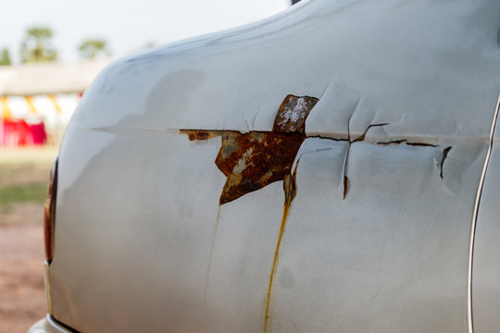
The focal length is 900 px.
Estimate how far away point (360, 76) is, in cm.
160.7
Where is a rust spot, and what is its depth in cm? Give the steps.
Pixel: (259, 149)
Opposite edges: (219, 198), (318, 100)
Size in the image = √((318 - 219)² + (198 - 100)²) = 139 px
True size ≈ 25.9 cm
Distance = focal length · true size / size in the image = 900 · 25.9 / 139 = 167.7 cm
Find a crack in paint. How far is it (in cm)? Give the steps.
Pixel: (443, 158)
Opposite edges: (439, 176), (448, 146)
Size in the image = √((448 - 439)² + (176 - 146)²) = 31 px
True size ≈ 5.1 cm
Distance = focal length · true size / size in the image = 900 · 5.1 / 31 = 148.1 cm
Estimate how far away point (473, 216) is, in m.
1.426
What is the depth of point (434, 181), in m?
1.477
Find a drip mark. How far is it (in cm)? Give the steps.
Pixel: (211, 256)
Opposite edges: (204, 303), (219, 205)
Size in the image = √((219 - 204)² + (303 - 205)²) = 99 px
True size ≈ 18.8 cm
Distance = focal length · true size / size in the image = 900 · 18.8 / 99 = 170.9 cm
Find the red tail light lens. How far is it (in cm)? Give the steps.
Pixel: (50, 212)
Opposite edges: (47, 260), (56, 158)
Size in the image = √((56 - 47)² + (260 - 158)²) = 102 px
True size ≈ 23.7 cm
Distance = focal length · true size / size in the image = 900 · 23.7 / 102 = 209.1 cm
